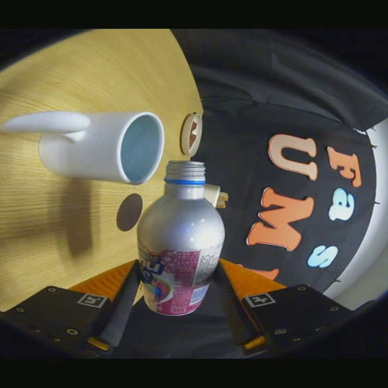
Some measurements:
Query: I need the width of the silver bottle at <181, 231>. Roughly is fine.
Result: Somewhere near 62 millimetres.
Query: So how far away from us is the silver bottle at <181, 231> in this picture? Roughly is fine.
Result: Roughly 105 millimetres from the viewpoint.
